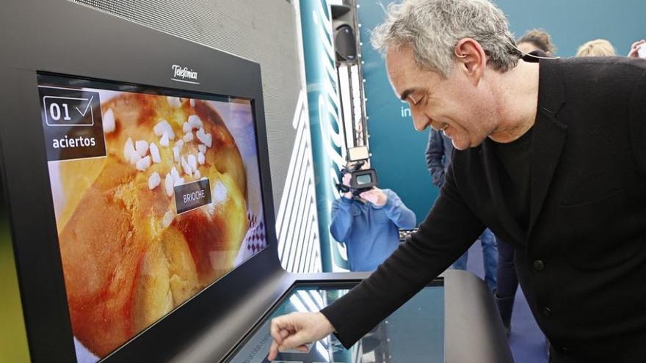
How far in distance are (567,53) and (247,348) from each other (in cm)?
467

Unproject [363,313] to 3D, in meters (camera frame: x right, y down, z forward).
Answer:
(0.10, 0.31, 1.11)

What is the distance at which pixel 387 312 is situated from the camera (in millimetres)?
1150

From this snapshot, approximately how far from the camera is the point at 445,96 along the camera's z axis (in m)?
0.97

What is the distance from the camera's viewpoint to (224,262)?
3.61 ft

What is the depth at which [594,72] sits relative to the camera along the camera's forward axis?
938mm

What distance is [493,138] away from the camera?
3.53 ft

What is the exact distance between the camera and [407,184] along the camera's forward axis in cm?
506

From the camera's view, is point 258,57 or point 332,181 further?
point 332,181

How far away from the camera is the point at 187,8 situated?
4.51 feet

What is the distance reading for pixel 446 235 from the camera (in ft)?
4.00

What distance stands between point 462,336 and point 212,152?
67 cm

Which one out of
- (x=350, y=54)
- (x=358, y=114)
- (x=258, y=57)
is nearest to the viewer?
(x=258, y=57)

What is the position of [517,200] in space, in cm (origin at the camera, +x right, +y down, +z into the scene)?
(44, 4, 106)

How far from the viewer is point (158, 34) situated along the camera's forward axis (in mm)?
876

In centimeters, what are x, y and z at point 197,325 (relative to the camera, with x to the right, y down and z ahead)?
(-26, 30, 96)

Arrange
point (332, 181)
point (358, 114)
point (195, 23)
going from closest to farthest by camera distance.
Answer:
point (195, 23)
point (332, 181)
point (358, 114)

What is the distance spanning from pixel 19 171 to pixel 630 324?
116 centimetres

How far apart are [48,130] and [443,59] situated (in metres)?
0.69

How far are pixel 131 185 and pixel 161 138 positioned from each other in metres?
0.13

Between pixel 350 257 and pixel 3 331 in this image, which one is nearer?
pixel 3 331

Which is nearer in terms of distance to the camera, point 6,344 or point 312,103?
point 6,344

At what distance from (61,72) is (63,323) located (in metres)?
0.34
